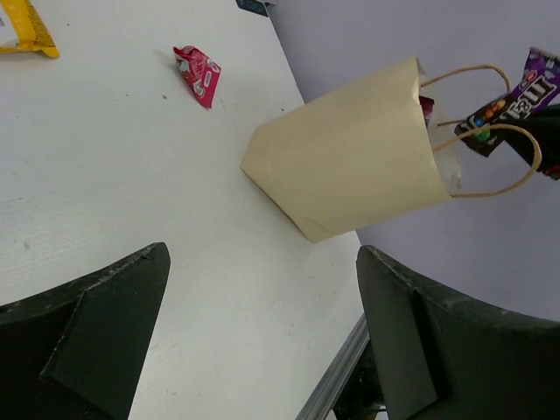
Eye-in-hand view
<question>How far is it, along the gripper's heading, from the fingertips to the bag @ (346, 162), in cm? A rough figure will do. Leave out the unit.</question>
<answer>26</answer>
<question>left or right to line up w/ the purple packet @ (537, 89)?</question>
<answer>right</answer>
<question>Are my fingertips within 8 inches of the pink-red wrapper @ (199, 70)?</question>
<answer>No</answer>
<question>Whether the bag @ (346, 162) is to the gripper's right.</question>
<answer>Yes</answer>
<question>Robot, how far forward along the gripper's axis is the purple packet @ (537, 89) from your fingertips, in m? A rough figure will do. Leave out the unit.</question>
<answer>0.26</answer>
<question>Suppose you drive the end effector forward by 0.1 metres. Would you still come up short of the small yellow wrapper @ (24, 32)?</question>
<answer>Yes</answer>
